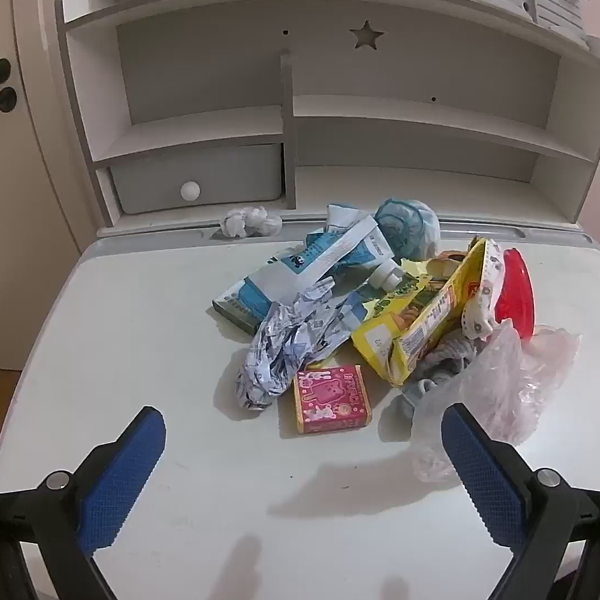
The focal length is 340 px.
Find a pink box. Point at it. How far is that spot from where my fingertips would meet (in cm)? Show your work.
Where the fingertips would meet: at (298, 402), depth ≈ 13.1 cm
Pink box: at (332, 400), depth ≈ 22.9 cm
Forward = object depth - fingertip depth = 22.9 - 13.1 = 9.8 cm
Right of the fingertips ≈ 2.3 cm
Down from the fingertips ≈ 2.5 cm
Straight-line distance = √(forward² + right² + down²) = √(9.8² + 2.3² + 2.5²) = 10.4 cm
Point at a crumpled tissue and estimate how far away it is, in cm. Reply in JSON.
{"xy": [252, 220], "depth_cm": 37.8}
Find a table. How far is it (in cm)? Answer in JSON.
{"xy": [166, 535], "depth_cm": 17.7}
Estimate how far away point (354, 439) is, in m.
0.23
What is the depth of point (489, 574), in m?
0.15
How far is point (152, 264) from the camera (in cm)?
36.1
